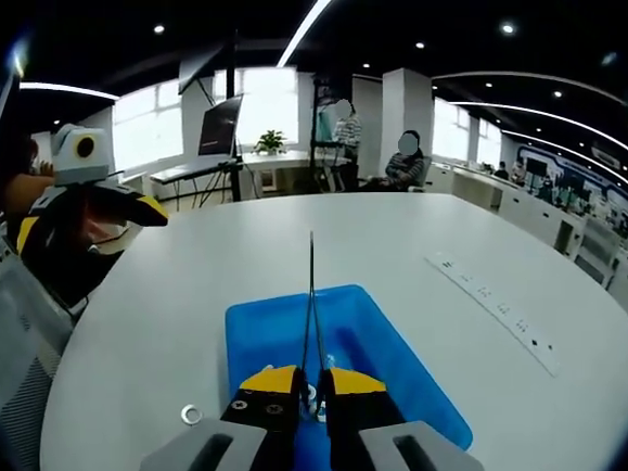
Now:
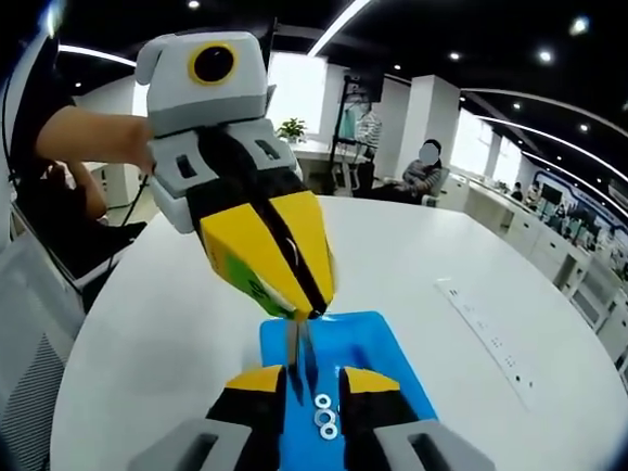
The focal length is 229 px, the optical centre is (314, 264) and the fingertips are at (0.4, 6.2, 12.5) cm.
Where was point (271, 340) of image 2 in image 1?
[238, 322]
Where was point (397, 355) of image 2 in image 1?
[386, 327]
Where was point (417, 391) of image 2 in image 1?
[412, 362]
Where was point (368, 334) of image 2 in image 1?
[351, 309]
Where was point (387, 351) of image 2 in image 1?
[374, 324]
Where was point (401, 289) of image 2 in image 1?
[389, 266]
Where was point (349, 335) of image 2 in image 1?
[330, 312]
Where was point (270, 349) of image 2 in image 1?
[237, 332]
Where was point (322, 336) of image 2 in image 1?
[299, 314]
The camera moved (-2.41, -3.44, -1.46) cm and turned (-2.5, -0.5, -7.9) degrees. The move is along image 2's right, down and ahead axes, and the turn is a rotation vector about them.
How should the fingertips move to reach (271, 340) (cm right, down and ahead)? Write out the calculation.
Match in image 1: (238, 322)
Lens distortion: small
Corrected for the turn = (238, 322) rotated by (2.5, 0.5, 7.9) degrees = (234, 301)
Disparity in y = 301 - 340 = -39 px
Pixels from centre = 301 - 264 = 37 px
Depth = (focal length · move down - pixels from centre · move ahead) / disparity = (229 · (-3.44) - 37 · (-1.46)) / (-39) = (-787.76 - (-54.02)) / (-39) = -733.74 / (-39) = 18.8 cm
Right of the camera ≈ -3.7 cm
Down from the camera ≈ 6.5 cm
From the fingertips = (right, down, depth) - fingertips = (-3.7, 6.5, 18.8) - (0.4, 6.2, 12.5) = (-4.1, 0.3, 6.3) cm
Between the fingers? no
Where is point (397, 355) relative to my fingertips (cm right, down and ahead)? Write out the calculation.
Match in image 1: (386, 327)
Lens distortion: too large to triangulate
Estimated depth ≈ 18.6 cm
Right of the camera ≈ 7.4 cm
Down from the camera ≈ 8.2 cm
From the fingertips = (right, down, depth) - fingertips = (7.4, 8.2, 18.6) - (0.4, 6.2, 12.5) = (7.0, 2.0, 6.1) cm
Between the fingers? no
